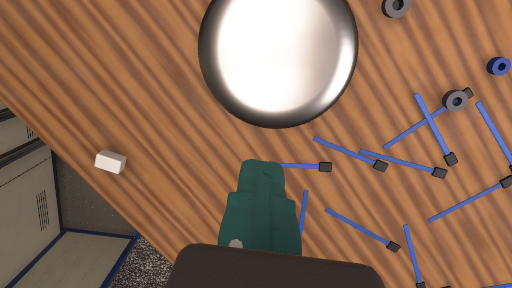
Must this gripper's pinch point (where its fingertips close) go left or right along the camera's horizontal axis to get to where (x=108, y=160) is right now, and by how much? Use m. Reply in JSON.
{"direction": "left", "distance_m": 0.288}

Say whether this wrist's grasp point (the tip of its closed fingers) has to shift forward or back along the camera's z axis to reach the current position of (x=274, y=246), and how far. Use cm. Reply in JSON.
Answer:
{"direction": "back", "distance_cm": 6.8}

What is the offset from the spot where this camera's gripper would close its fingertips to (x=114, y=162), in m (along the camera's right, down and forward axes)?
(-0.277, 0.019, 0.446)

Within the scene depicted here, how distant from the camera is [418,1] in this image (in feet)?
1.72

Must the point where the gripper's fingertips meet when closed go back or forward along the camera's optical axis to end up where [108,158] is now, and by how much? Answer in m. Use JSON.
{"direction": "forward", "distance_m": 0.445}

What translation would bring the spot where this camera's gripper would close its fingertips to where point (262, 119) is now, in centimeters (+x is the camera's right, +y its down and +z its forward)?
(0.9, -6.2, 42.1)

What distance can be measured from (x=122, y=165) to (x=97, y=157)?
1.87 inches

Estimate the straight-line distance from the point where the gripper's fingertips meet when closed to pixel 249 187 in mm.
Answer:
34

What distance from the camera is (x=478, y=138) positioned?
600mm

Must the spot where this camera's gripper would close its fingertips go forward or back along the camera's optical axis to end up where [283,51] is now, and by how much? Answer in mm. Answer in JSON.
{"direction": "forward", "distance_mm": 376}

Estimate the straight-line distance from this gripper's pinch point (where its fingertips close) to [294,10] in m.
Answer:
0.43

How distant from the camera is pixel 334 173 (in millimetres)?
637

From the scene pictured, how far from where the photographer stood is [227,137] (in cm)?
61.9

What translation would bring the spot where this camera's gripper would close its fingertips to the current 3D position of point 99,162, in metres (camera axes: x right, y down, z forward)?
(-0.307, 0.020, 0.448)

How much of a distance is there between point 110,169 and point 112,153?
33 mm

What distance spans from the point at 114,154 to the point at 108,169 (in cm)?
3.2

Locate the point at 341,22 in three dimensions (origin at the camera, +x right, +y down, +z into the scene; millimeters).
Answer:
(142, -201, 525)

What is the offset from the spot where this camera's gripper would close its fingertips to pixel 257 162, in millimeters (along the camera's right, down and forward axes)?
(-2, -7, -7)

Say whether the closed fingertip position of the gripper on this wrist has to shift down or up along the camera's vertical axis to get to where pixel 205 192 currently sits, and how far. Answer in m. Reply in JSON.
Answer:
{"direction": "down", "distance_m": 0.085}

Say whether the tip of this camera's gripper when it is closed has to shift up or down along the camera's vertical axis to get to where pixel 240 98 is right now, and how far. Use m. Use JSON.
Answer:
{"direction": "up", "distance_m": 0.099}
